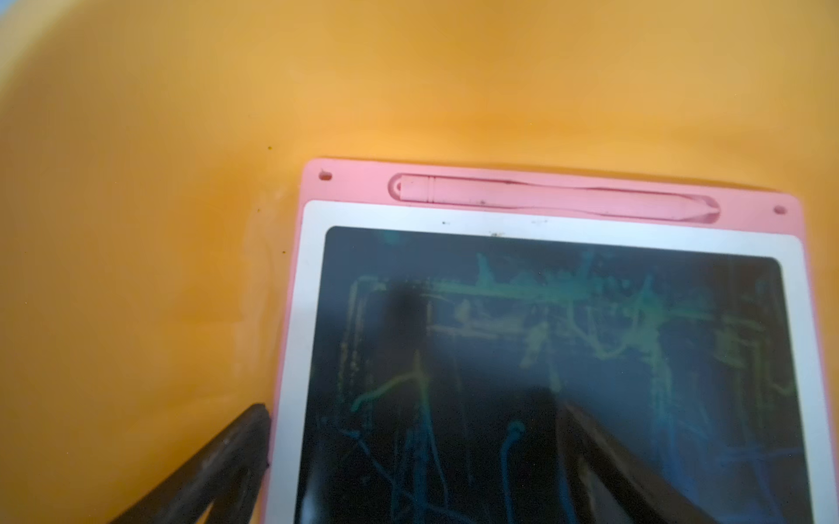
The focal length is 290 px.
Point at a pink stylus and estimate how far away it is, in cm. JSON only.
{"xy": [412, 188], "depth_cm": 10.2}
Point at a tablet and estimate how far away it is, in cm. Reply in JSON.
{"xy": [476, 306], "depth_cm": 9.8}
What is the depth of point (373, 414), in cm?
9.3
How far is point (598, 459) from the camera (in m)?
0.07
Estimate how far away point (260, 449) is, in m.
0.09
